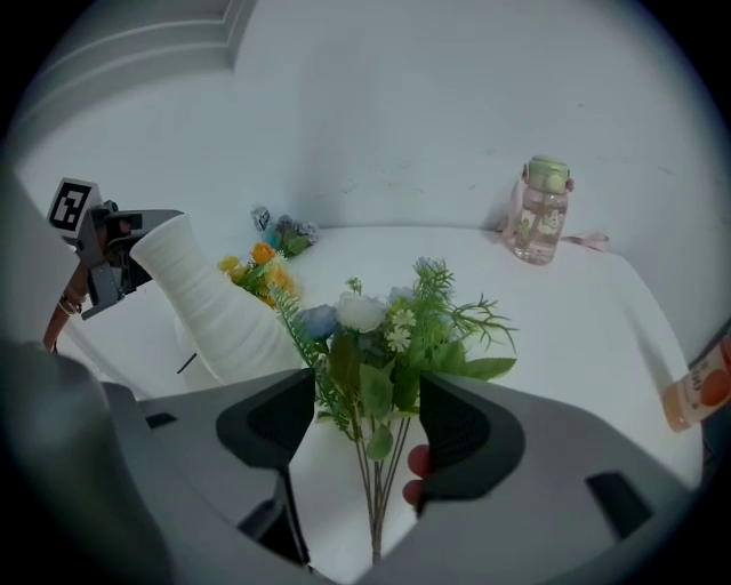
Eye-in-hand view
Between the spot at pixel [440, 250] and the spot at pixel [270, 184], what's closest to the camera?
spot at pixel [440, 250]

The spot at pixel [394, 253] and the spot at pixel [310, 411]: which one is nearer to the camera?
spot at pixel [310, 411]

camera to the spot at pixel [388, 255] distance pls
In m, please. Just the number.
0.376

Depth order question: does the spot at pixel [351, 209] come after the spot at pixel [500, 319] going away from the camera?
yes

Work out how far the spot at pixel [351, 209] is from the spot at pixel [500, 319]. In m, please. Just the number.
0.516

